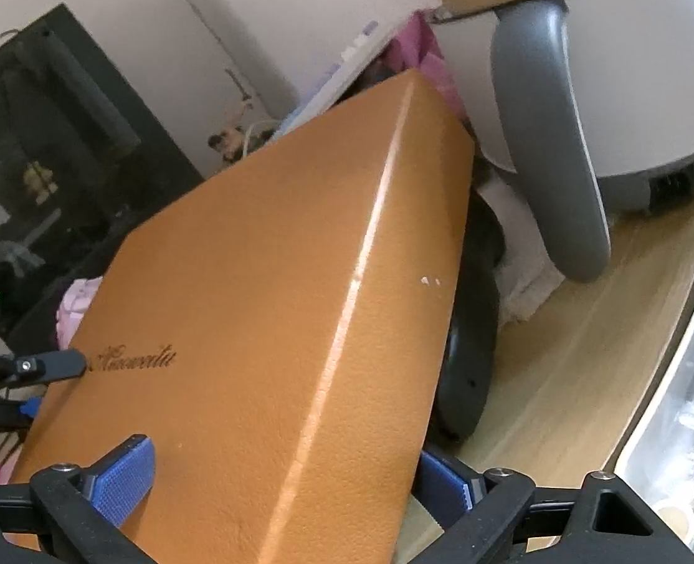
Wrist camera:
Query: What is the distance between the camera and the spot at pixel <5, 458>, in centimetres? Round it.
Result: 46 centimetres
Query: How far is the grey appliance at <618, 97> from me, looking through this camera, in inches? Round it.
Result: 7 inches
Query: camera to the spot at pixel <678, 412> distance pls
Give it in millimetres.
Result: 143 millimetres
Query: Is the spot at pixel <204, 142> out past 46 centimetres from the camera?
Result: yes
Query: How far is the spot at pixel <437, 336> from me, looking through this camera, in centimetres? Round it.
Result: 13 centimetres
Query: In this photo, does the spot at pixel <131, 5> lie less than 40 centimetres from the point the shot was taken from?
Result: no
